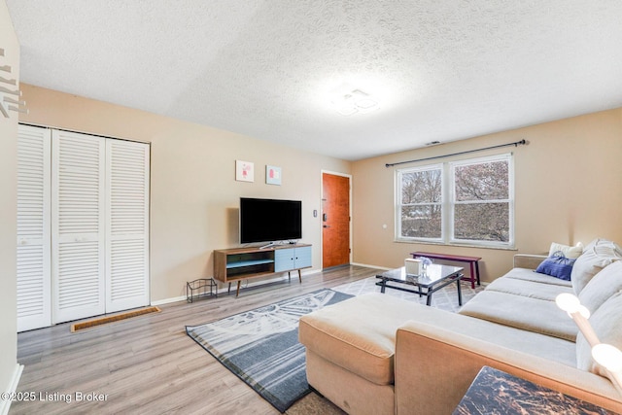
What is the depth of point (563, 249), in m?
2.97
